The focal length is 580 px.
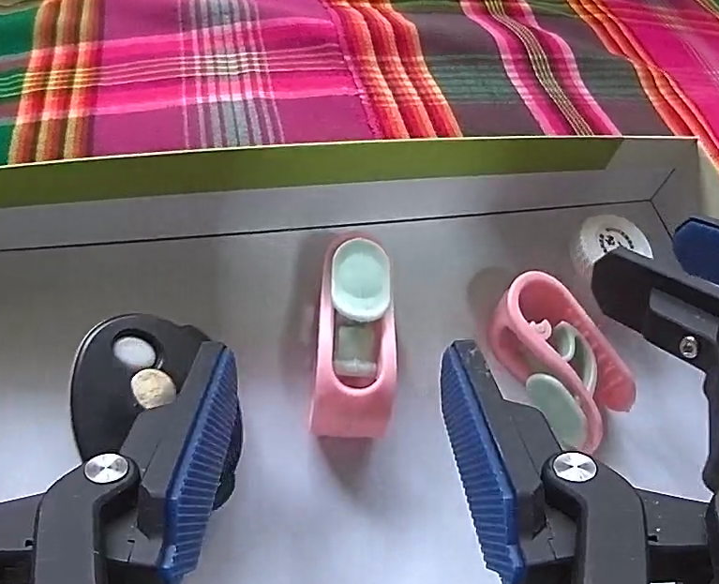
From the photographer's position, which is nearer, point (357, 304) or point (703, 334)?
point (703, 334)

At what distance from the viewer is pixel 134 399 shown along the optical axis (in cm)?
11.4

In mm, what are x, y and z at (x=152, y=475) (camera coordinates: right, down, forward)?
(-30, 28, 80)

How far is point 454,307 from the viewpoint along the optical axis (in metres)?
0.17

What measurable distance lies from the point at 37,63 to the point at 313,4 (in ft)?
0.40

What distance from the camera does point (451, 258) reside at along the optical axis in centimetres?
17.3

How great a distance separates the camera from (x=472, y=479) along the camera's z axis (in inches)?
3.79

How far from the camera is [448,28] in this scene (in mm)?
229

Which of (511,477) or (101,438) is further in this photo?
(101,438)

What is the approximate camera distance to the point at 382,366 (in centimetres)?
12.9

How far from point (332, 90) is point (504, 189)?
0.249 ft

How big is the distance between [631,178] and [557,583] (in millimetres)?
154

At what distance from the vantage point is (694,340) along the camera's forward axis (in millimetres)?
112

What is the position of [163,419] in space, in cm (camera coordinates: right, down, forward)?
(-3.3, 2.3, 9.4)

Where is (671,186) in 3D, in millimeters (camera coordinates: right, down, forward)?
(116, -35, 189)

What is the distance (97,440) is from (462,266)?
0.370 feet

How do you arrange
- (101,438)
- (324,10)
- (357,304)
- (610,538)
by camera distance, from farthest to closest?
(324,10) > (357,304) > (101,438) > (610,538)

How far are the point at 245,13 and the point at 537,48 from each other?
13.1 centimetres

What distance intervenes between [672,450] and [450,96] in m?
0.15

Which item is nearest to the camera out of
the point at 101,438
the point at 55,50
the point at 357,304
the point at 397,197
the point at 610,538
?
the point at 610,538

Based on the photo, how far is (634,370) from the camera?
16.4 centimetres

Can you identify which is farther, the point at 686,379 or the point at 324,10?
the point at 324,10

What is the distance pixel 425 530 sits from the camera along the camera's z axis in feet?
0.44
